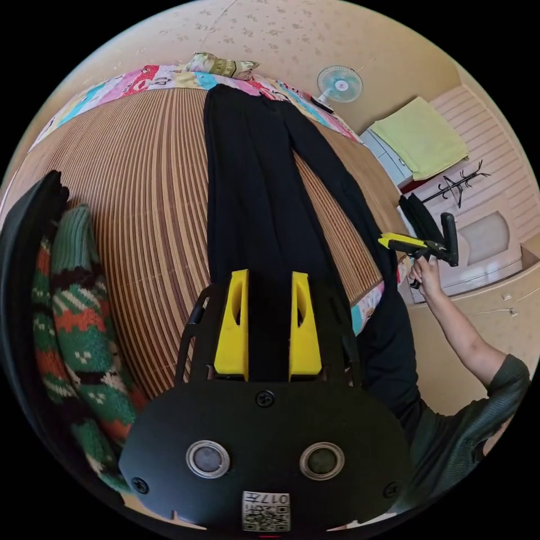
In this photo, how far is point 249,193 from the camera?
345 millimetres

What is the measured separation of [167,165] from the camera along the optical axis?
27.5 centimetres

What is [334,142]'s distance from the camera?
0.847 meters

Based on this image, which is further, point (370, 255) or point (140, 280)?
point (370, 255)

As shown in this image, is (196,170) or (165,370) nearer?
(165,370)

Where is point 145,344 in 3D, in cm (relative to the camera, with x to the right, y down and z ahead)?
(-20.4, 11.1, 19.2)

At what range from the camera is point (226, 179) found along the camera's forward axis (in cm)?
32.5

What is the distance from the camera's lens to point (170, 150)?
28.5 cm

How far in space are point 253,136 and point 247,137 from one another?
0.173 feet

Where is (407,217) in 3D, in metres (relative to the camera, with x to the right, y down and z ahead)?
(1.169, -0.493, 1.016)

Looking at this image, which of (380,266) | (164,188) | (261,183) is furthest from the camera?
(380,266)

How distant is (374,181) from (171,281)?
139.5 centimetres

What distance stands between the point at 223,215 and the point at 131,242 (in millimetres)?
186

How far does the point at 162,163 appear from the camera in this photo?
270mm

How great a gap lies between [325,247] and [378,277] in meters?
0.319

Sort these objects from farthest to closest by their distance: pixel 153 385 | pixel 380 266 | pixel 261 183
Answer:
pixel 380 266
pixel 261 183
pixel 153 385

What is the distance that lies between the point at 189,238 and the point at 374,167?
1.674 metres

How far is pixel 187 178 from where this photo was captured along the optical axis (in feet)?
0.954

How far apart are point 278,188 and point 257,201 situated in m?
0.092

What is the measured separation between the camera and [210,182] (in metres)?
0.305

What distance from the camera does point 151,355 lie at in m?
0.191

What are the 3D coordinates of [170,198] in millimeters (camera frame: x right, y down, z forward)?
(-210, -159, 266)

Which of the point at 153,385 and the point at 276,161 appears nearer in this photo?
the point at 153,385
